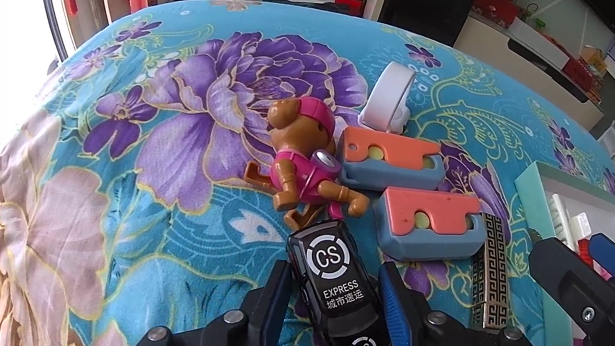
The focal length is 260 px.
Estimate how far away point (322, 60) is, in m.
0.23
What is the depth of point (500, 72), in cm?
31.2
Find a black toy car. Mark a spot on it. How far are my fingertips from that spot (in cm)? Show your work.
Where the fingertips would meet: pixel (332, 266), depth ≈ 13.1 cm
Black toy car: pixel (338, 291), depth ≈ 10.3 cm
Ahead = object depth - fingertip depth = 10.3 - 13.1 = -2.8 cm
Right of the fingertips ≈ 0.3 cm
Down from the fingertips ≈ 0.3 cm
Total distance = sqrt(ahead^2 + right^2 + down^2) = sqrt((-2.8)^2 + 0.3^2 + 0.3^2) = 2.8 cm
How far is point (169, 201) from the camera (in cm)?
13.0
